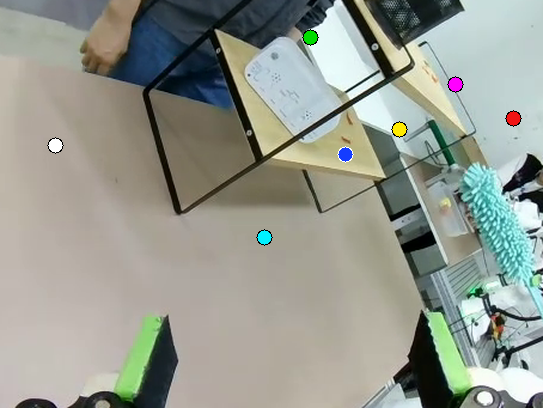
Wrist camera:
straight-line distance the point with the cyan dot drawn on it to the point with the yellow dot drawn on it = 5ft
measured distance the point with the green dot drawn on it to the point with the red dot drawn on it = 8ft
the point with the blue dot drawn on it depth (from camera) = 2ft
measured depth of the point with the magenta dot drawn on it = 11ft
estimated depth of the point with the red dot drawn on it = 10ft
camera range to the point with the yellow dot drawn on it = 7ft
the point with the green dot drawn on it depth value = 5ft
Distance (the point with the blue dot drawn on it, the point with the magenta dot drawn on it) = 10ft
